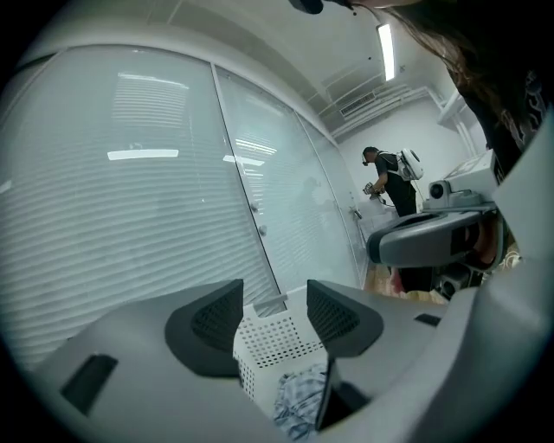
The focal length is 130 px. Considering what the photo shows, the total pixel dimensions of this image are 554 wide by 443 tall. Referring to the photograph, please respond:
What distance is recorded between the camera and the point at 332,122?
2.558 metres

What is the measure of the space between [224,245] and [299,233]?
404 millimetres

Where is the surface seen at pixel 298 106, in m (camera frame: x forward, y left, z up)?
(1.520, -0.305, 1.637)

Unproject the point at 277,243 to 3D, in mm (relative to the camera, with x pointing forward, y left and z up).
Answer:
(545, -2, -98)

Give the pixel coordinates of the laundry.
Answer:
[299,402]

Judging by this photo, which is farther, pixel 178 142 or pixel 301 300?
pixel 178 142

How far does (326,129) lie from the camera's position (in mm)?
2532

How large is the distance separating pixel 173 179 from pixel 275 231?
0.420 m

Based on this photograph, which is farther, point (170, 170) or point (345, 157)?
point (345, 157)

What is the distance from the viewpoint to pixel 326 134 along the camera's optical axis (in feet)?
7.457

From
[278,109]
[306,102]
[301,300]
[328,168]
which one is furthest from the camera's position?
[306,102]

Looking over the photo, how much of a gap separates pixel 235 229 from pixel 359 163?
3329 millimetres

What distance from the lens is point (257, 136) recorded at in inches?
26.03

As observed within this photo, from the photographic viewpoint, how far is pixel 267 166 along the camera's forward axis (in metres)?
0.642

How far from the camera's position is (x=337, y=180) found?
1.577 m

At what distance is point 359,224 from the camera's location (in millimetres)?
1724

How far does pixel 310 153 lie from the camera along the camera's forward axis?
3.880ft

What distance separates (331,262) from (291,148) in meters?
0.895
